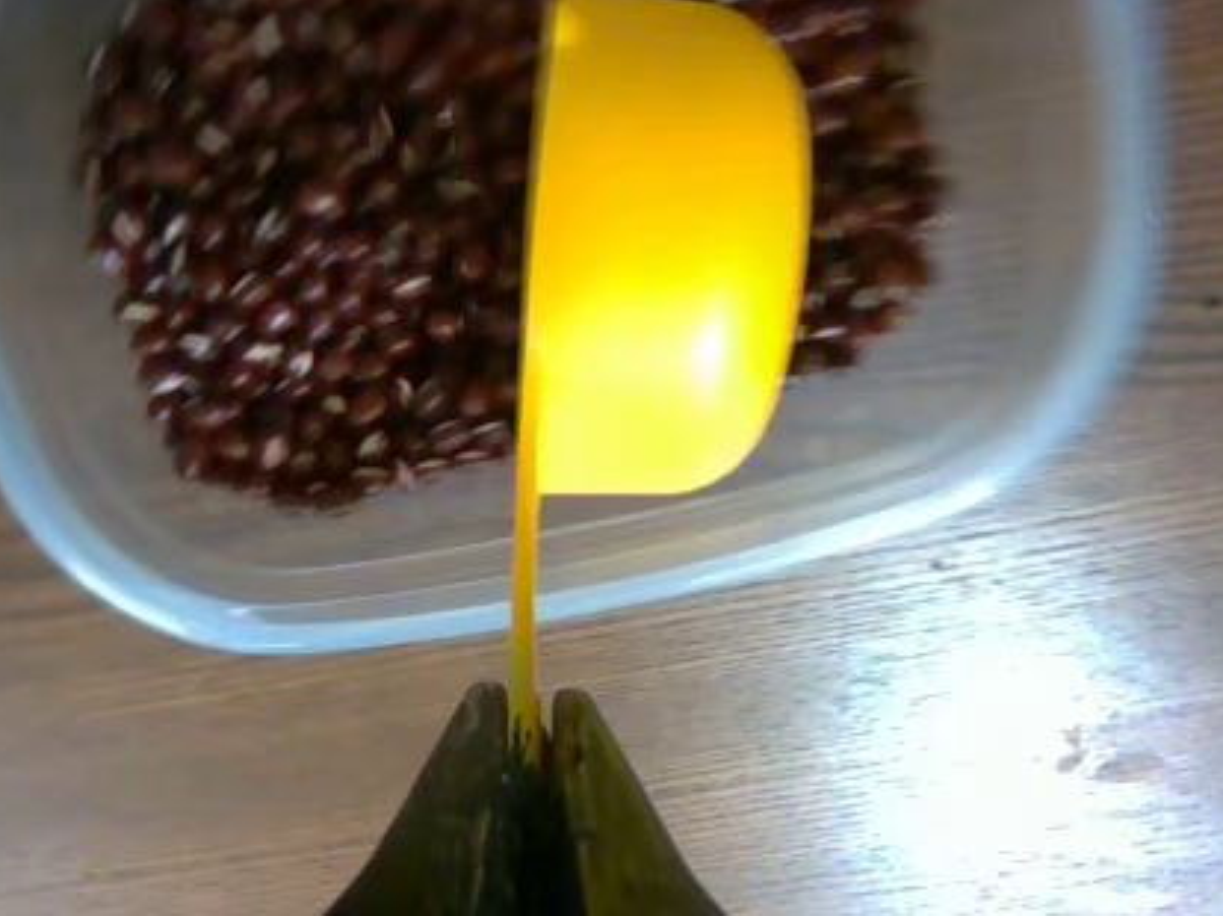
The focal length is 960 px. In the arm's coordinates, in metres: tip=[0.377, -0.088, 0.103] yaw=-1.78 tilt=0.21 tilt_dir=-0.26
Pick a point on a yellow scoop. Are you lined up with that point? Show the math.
Yellow scoop: pixel (672, 193)
Spot straight below the gripper: (538, 426)
Offset right in the image ≈ 0.015 m
Offset up in the image ≈ 0.051 m
Image right, in the arm's axes = (cos(yaw), sin(yaw)) = (cos(-1.78), sin(-1.78)) = (-0.208, -0.978)
Image up, in the arm's axes = (-sin(yaw), cos(yaw)) = (0.978, -0.208)
Move = offset right × image right + offset up × image up = 0.015 × (-0.208, -0.978) + 0.051 × (0.978, -0.208) = (0.047, -0.025) m
Goal = tip + move = (0.377, -0.088) + (0.047, -0.025) = (0.424, -0.113) m
Length of the move = √(0.047² + (-0.025)²) = 0.053 m
Lined up (within 0.02 m)? 0.053 ≥ 0.02, so no
